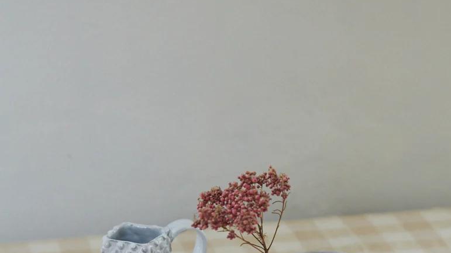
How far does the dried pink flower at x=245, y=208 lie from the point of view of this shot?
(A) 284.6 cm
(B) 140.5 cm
(B) 140.5 cm
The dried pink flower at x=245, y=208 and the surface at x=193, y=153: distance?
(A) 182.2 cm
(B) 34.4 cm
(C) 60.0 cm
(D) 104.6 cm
(C) 60.0 cm
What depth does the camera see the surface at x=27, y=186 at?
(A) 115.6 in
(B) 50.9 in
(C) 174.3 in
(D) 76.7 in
(D) 76.7 in
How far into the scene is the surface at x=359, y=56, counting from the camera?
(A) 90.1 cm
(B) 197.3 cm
(B) 197.3 cm
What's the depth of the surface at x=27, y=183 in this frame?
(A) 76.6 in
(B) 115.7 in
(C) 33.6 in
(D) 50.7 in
(A) 76.6 in
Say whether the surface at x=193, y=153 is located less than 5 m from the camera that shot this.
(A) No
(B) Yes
(B) Yes
